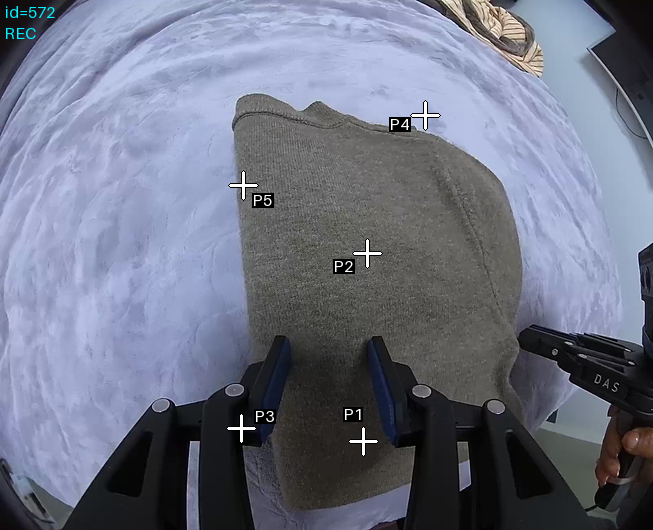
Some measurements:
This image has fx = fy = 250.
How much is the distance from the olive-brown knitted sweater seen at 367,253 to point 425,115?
approximately 9.5 inches
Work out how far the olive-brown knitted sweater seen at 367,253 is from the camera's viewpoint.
approximately 5.6 inches
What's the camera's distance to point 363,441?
approximately 5.1 inches
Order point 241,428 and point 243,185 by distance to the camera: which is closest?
point 241,428
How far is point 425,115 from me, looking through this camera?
approximately 9.9 inches
